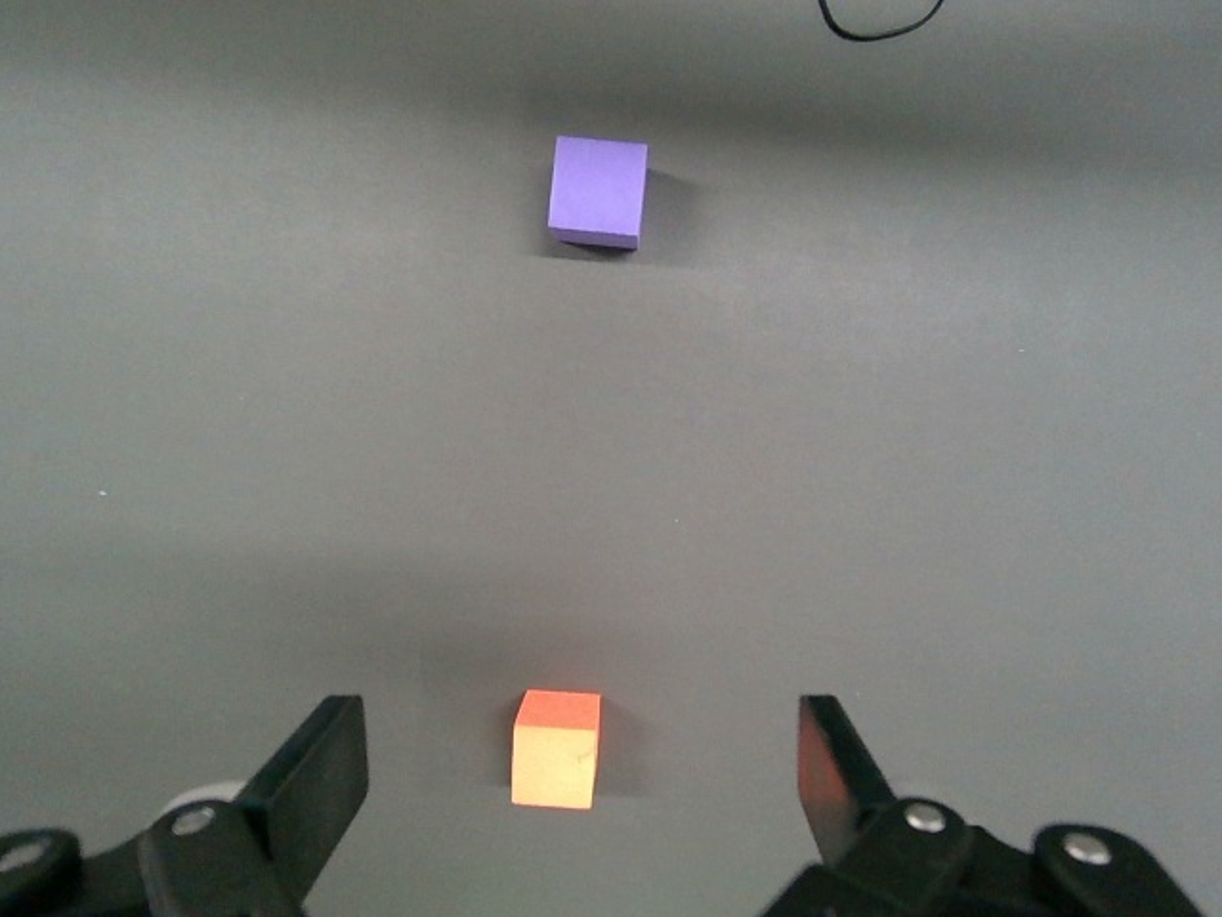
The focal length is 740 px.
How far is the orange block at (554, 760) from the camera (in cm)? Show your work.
Physical span ≈ 8.2 cm
Edge pixels: (551, 807), (559, 693)
Span in the image = √((559 − 551)² + (807 − 693)²) = 114 px
Depth = focal length × physical span ÷ span in the image = 740 × 8.2 ÷ 114 = 53.2 cm
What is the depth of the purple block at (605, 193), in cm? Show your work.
Physical span ≈ 6.0 cm
Edge pixels: (553, 188), (642, 197)
Span in the image = √((642 − 553)² + (197 − 188)²) = 89 px
Depth = focal length × physical span ÷ span in the image = 740 × 6.0 ÷ 89 = 49.9 cm
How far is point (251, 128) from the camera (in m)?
0.55
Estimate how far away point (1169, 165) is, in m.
0.54
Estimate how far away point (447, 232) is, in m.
0.56
